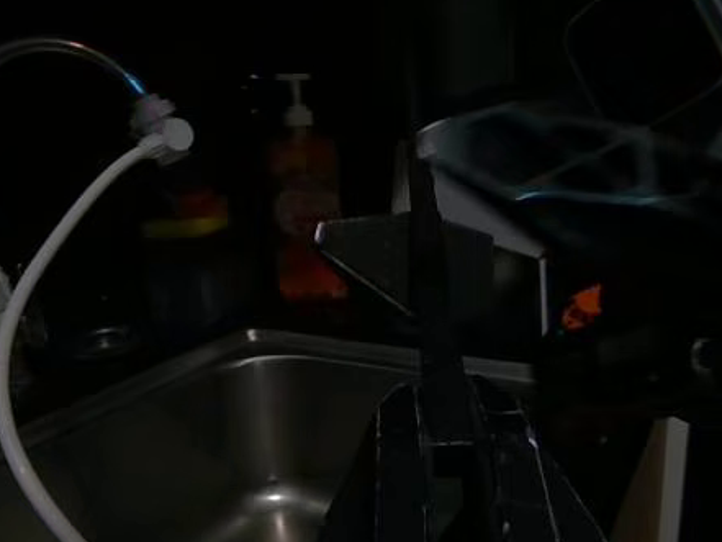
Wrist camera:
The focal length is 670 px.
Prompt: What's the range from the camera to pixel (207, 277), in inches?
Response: Approximately 29.7 in

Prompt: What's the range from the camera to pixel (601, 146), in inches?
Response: Approximately 4.6 in

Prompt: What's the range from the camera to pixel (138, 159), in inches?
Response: Approximately 22.7 in

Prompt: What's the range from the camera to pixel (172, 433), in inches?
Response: Approximately 25.7 in

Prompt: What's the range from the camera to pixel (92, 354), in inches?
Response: Approximately 25.9 in

